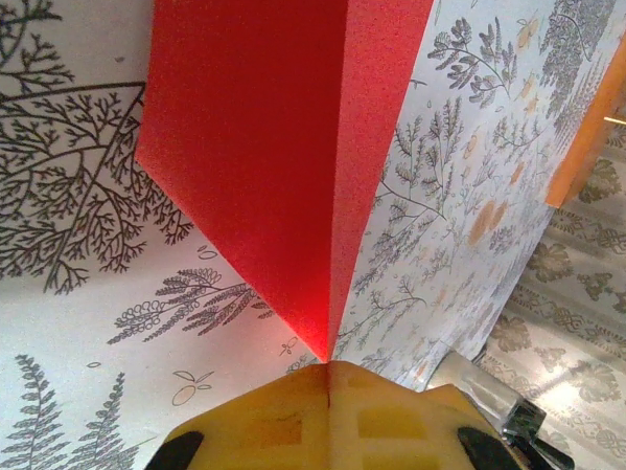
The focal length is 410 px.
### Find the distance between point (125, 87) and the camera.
Approximately 80 mm.

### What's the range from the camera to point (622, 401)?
Approximately 587 mm.

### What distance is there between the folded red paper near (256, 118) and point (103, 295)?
Approximately 60 mm.

